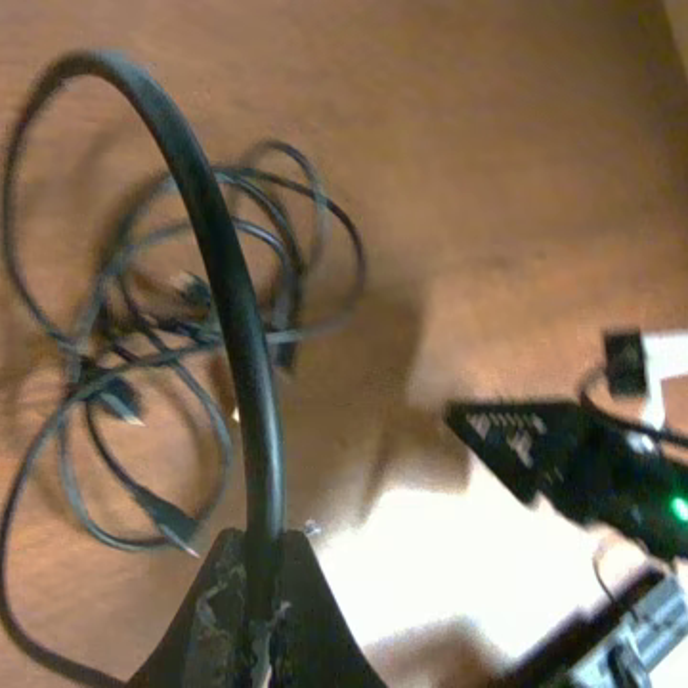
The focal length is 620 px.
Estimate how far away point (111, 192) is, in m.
0.40
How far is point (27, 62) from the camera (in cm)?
38.6
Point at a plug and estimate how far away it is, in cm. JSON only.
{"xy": [176, 524], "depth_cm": 38.3}
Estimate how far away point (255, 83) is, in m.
0.47
